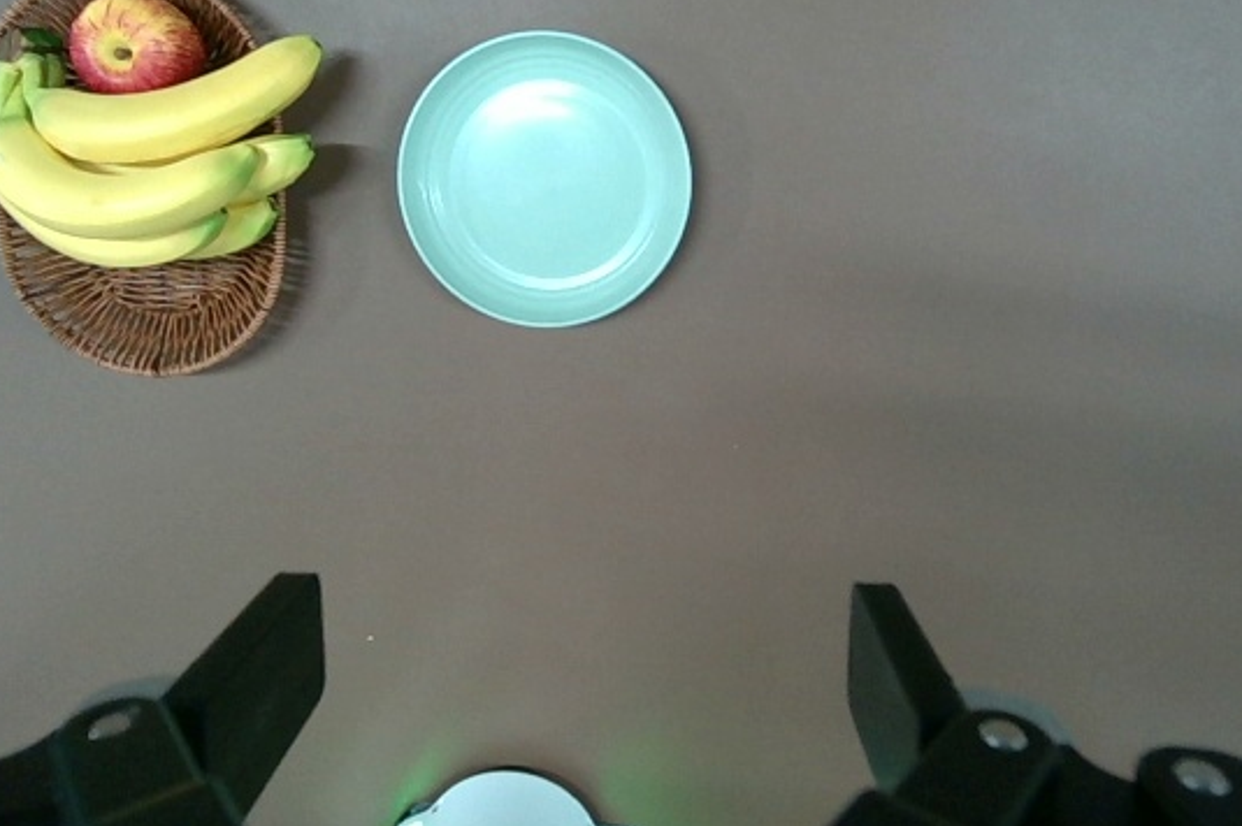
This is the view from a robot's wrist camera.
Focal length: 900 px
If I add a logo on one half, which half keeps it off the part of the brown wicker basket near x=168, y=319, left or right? right
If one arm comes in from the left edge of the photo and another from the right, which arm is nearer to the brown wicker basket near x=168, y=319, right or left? left
